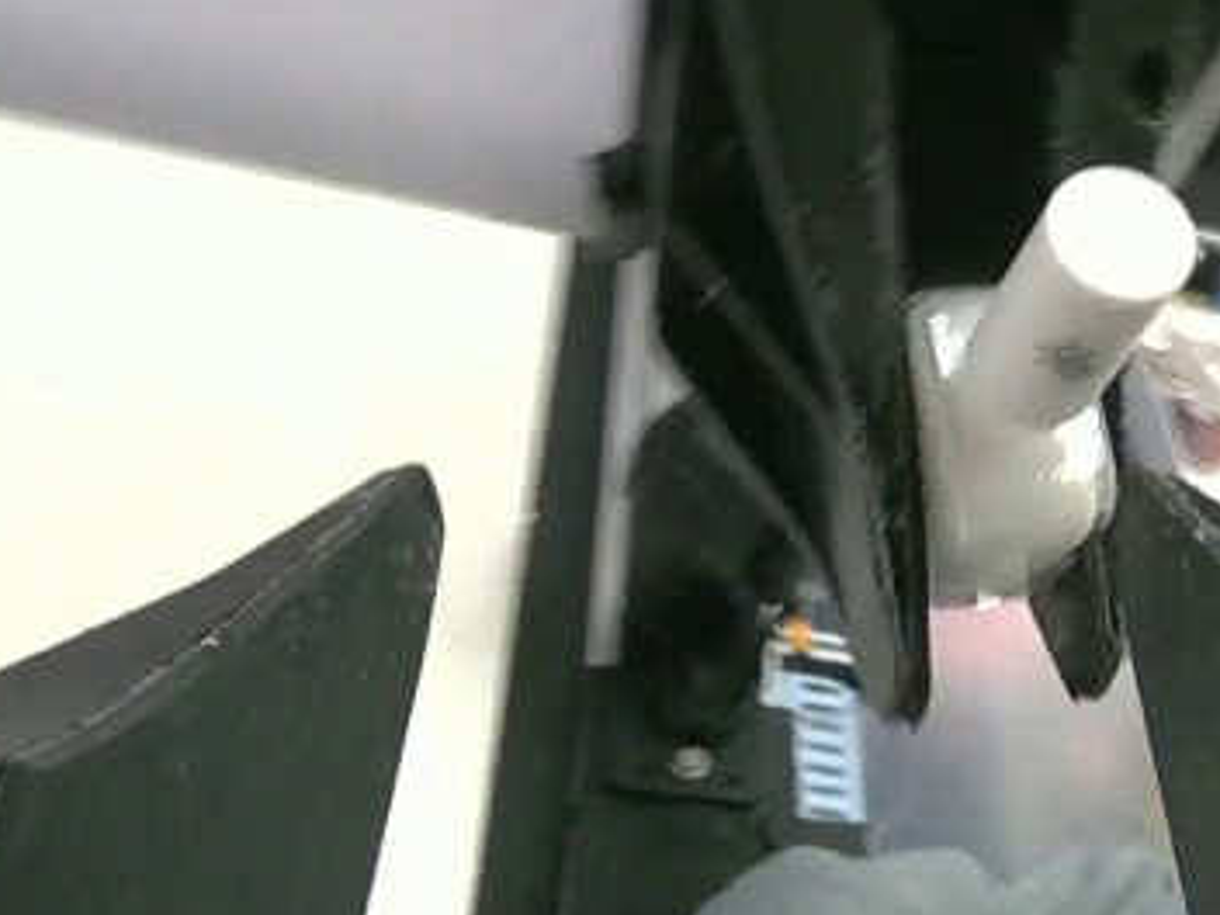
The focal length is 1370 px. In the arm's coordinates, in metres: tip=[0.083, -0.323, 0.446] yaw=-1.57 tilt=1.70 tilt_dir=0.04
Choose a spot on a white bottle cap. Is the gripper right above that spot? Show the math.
White bottle cap: pixel (1110, 251)
Going straight down, the gripper lands: below the image
Error right in the image ≈ 0.026 m
Error up in the image ≈ 0.011 m
Image right, in the arm's axes = (cos(yaw), sin(yaw)) = (cos(-1.57), sin(-1.57)) = (0.001, -1.000)
Image up, in the arm's axes = (-sin(yaw), cos(yaw)) = (1.000, 0.001)
Move = error right · image right + error up · image up = 0.026 · (0.001, -1.000) + 0.011 · (1.000, 0.001) = (0.011, -0.026) m
New position = tip + move = (0.083, -0.323) + (0.011, -0.026) = (0.094, -0.349) m
Length of the move = √(0.011² + (-0.026)²) = 0.028 m
Lined up (within 0.02 m)? 0.028 ≥ 0.02, so no
